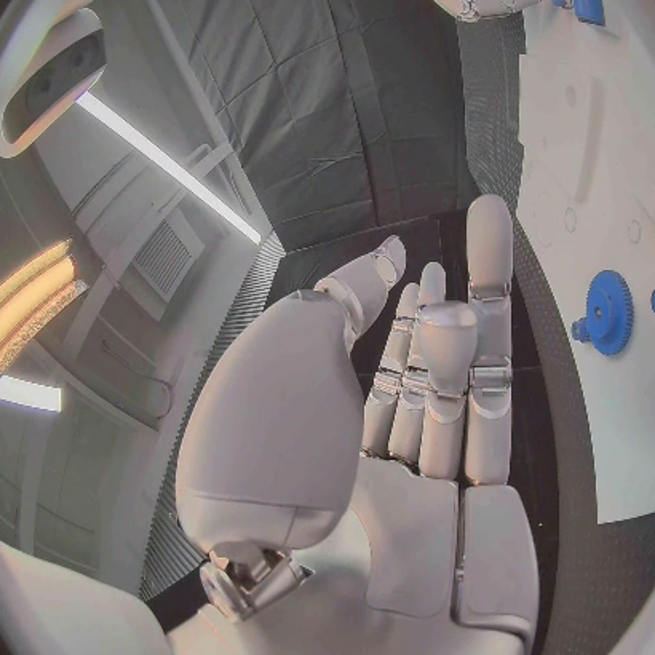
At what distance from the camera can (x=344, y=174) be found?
1.108 meters

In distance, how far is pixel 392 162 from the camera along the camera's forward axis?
99.5 cm

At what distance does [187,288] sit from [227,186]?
118.6 cm

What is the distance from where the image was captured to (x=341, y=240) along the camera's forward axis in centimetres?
136.7

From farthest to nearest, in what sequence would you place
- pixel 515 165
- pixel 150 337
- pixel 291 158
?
pixel 150 337, pixel 291 158, pixel 515 165

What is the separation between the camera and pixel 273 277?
1.524 m

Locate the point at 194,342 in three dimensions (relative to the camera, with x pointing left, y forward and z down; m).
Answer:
(1.252, 1.834, 0.110)

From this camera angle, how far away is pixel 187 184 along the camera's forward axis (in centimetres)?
120.9

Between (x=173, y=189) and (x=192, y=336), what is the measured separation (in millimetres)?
1060

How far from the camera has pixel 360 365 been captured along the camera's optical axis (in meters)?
0.861

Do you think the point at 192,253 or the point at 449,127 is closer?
the point at 449,127

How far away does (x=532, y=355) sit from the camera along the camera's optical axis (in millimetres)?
580

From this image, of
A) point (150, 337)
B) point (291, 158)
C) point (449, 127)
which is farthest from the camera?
point (150, 337)

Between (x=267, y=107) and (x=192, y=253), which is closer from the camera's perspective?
(x=267, y=107)

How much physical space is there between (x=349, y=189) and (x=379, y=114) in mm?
384

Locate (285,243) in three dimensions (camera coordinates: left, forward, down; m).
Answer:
(0.309, 1.517, -0.484)

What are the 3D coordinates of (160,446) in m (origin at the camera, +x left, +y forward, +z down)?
(1.395, 1.409, 0.774)

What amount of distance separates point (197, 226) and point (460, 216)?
90.45 inches

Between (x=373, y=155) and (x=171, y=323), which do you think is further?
(x=171, y=323)

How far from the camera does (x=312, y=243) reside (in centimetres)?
147.1

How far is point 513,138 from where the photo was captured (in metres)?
0.216

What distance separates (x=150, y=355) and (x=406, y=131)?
2228mm

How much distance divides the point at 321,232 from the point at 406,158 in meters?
0.653
